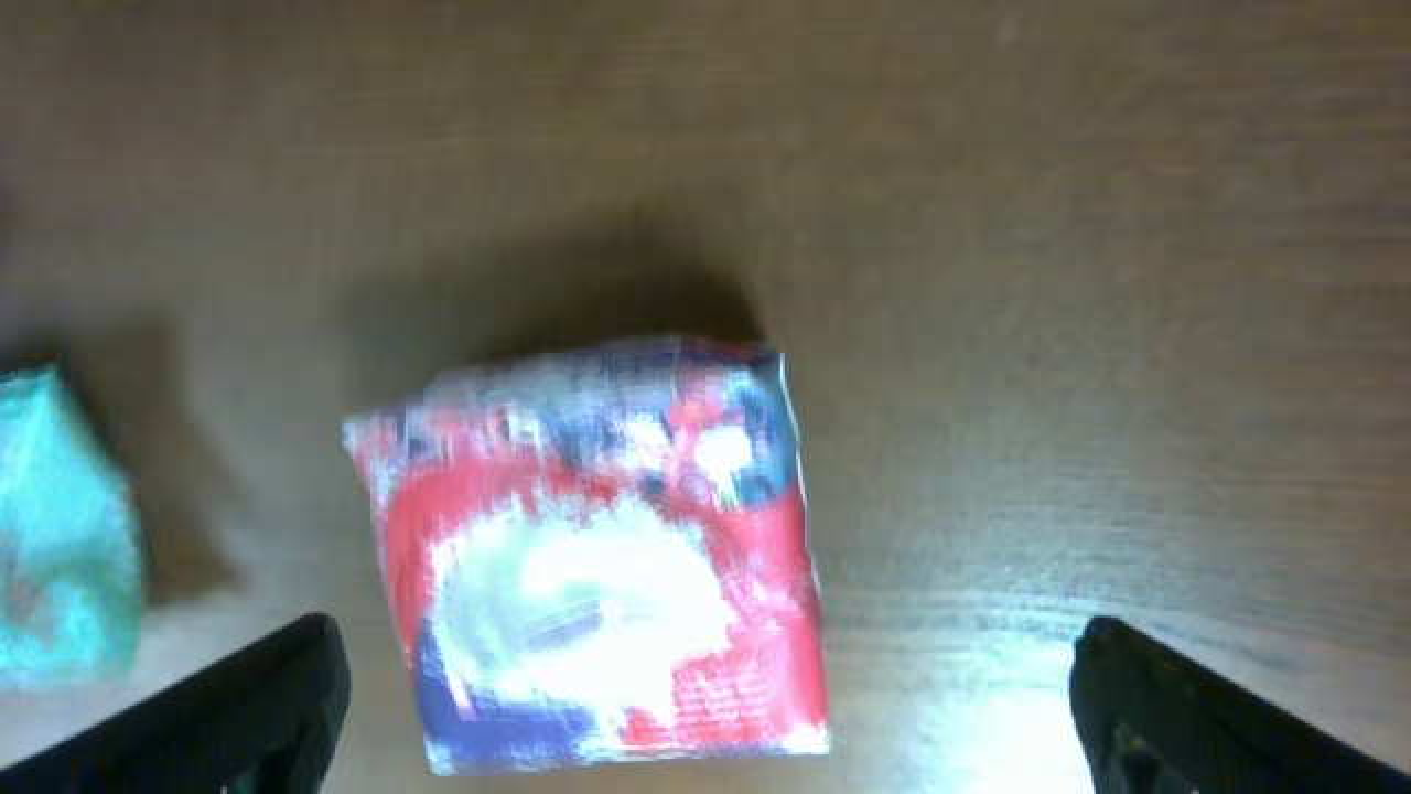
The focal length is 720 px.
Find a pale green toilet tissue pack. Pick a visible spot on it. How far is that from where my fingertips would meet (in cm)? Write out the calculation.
Where the fingertips would meet: at (697, 657), depth ≈ 9.5 cm
Pale green toilet tissue pack: at (71, 532), depth ≈ 26.0 cm
Ahead = object depth - fingertip depth = 26.0 - 9.5 = 16.5 cm
Right of the fingertips ≈ -23.0 cm
Down from the fingertips ≈ 1.6 cm
Straight-line distance = √(ahead² + right² + down²) = √(16.5² + (-23.0)² + 1.6²) = 28.4 cm
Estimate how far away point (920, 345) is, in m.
0.235
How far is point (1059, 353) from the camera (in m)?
0.231
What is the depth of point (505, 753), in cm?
21.5
